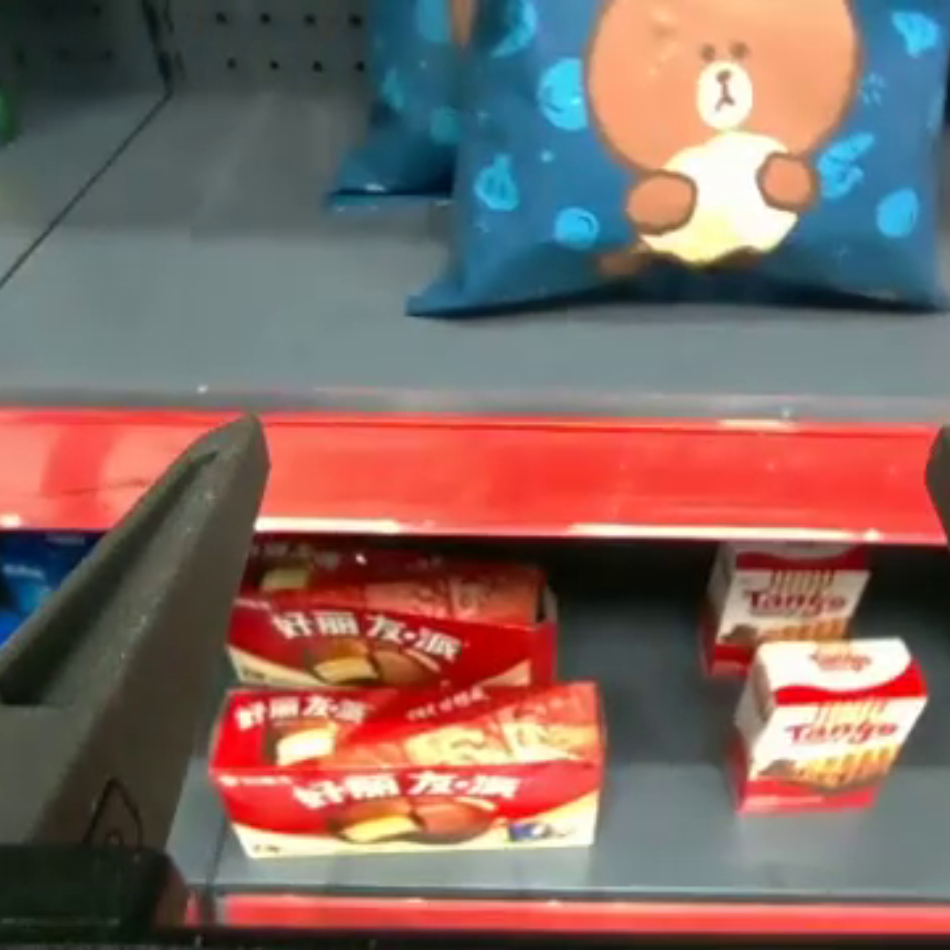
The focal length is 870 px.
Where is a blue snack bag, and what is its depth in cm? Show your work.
Pixel: (695, 149)
Opposite edges: (457, 158), (935, 158)
Apparent span = 935 - 457 = 478 px
Real span: about 16.4 cm
Depth = focal length * real span / apparent span = 870 * 16.4 / 478 = 29.8 cm
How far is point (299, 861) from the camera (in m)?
0.587
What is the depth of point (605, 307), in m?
0.331
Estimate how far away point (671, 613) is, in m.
0.729
